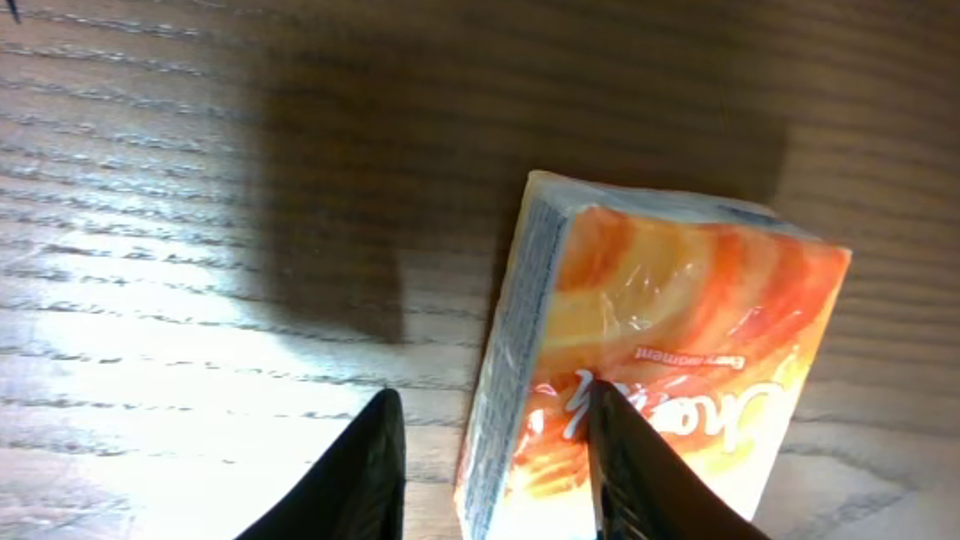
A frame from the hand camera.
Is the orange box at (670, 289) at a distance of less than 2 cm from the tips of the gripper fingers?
No

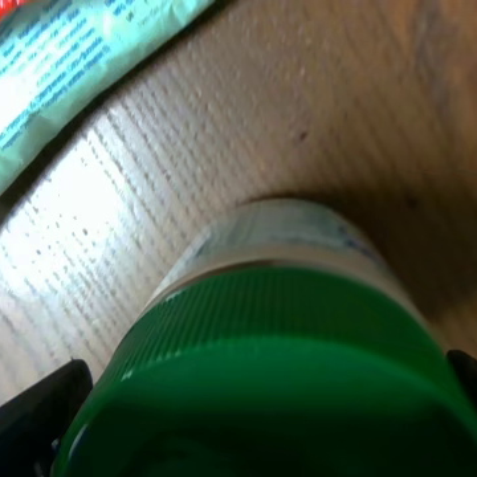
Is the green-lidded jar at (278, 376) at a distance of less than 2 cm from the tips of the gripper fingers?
No

